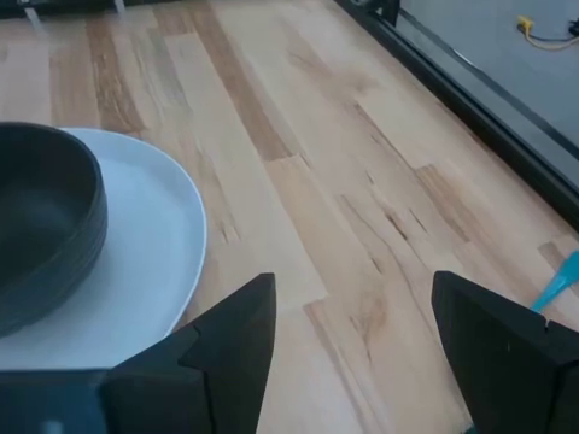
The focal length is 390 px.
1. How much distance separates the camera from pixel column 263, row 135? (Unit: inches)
About 15.6 inches.
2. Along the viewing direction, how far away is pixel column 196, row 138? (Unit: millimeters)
About 391 millimeters.
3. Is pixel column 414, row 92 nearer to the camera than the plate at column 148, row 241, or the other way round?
The plate at column 148, row 241.
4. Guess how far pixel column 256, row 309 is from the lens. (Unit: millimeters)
About 83 millimeters.
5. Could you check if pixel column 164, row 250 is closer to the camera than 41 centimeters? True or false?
True.
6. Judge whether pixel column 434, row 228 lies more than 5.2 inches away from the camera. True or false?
True.
